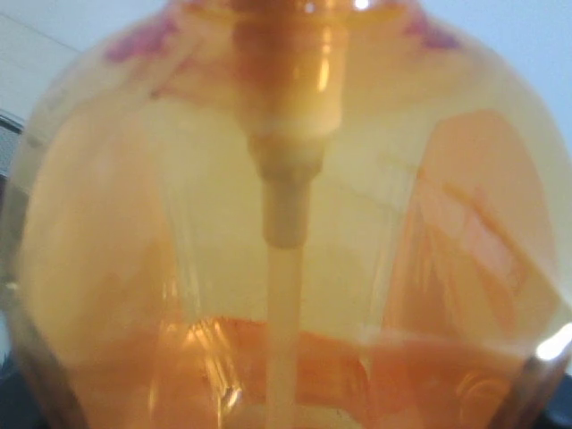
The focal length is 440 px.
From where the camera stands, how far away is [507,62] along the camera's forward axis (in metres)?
0.336

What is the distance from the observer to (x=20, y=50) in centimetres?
36.8

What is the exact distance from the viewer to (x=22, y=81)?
341 millimetres

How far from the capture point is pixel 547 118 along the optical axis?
355mm

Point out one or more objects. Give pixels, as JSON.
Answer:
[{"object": "bottle", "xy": [286, 224]}]

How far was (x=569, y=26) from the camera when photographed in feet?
1.021

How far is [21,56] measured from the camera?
0.364 metres

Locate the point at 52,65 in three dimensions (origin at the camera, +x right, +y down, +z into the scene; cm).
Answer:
(-19.4, -10.8, 37.1)

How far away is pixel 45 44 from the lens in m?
0.390

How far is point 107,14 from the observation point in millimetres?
385

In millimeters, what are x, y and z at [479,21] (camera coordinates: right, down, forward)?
(142, -126, 323)
